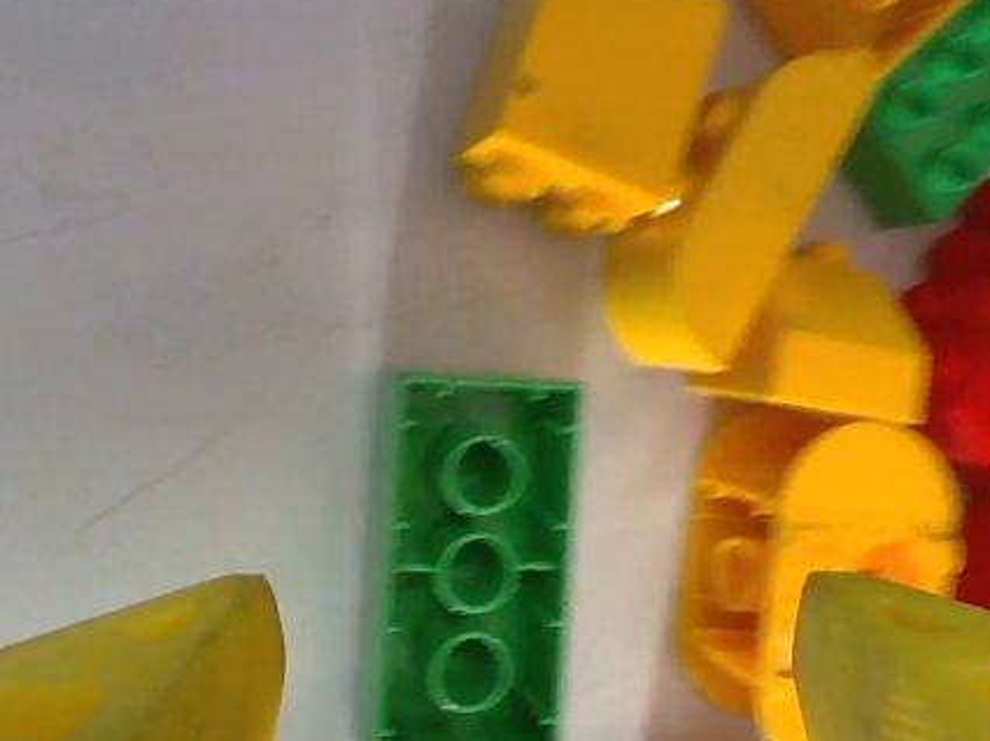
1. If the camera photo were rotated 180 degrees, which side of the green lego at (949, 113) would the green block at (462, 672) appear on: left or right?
right
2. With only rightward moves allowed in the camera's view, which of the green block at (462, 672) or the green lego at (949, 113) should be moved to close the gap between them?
the green block
